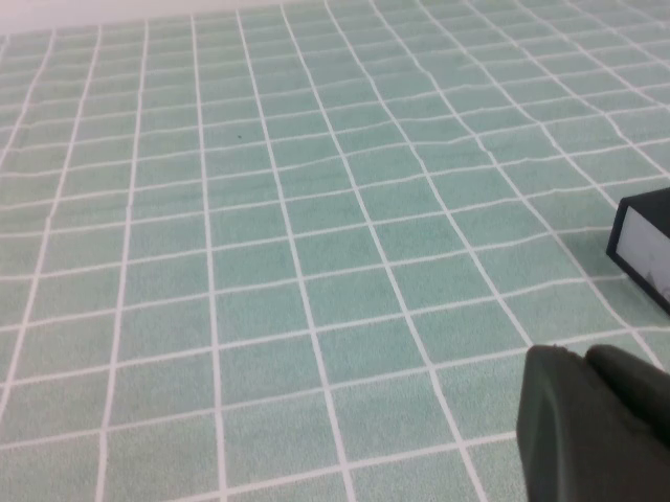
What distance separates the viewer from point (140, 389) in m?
0.29

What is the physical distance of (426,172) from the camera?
16.14 inches

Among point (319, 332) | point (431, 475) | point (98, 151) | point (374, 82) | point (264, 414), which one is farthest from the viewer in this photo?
point (374, 82)

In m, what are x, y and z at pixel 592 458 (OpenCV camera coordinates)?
(0.031, 0.024, 0.076)

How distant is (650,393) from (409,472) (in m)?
0.17

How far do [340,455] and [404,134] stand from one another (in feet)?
0.87

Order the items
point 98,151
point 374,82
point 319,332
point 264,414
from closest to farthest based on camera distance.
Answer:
1. point 264,414
2. point 319,332
3. point 98,151
4. point 374,82

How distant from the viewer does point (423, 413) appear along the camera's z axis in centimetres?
26.6

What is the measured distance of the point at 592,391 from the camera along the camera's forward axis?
0.304ft

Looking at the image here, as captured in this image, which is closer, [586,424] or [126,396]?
[586,424]

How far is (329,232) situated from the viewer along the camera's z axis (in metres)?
0.37

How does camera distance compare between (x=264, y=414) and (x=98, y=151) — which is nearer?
(x=264, y=414)

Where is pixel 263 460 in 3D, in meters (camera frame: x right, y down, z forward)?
(-0.027, 0.080, 0.253)

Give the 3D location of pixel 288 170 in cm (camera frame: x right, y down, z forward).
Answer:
(-2.8, -6.0, 42.4)

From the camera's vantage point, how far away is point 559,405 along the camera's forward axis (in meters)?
0.09

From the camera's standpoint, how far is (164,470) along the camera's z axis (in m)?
0.25

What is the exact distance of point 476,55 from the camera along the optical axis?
545mm

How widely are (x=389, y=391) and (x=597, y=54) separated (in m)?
0.40

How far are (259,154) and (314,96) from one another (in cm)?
9.4

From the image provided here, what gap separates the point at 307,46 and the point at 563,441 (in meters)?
0.56

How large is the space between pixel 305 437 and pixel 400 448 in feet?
0.13

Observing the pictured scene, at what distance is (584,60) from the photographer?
52.5 centimetres

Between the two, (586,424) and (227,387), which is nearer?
(586,424)
